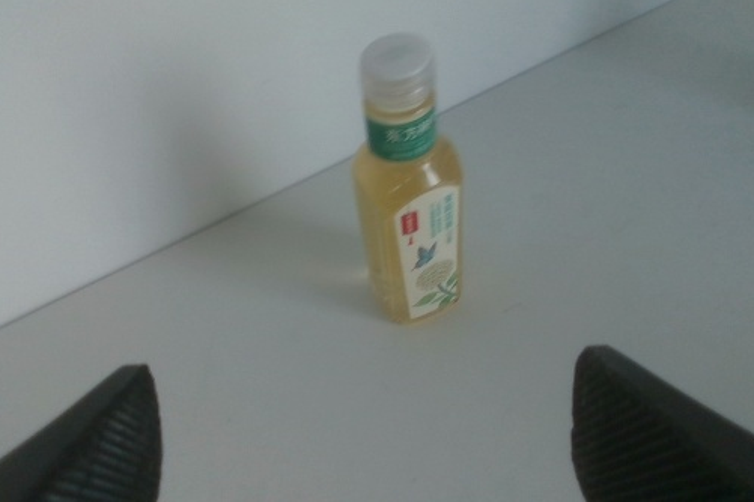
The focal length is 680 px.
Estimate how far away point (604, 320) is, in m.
0.470
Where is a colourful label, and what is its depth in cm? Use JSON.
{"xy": [426, 221], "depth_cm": 41.1}
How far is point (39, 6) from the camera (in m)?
0.406
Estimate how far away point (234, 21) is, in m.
0.481
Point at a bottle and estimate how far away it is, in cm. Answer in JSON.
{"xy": [405, 161], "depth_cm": 38.2}
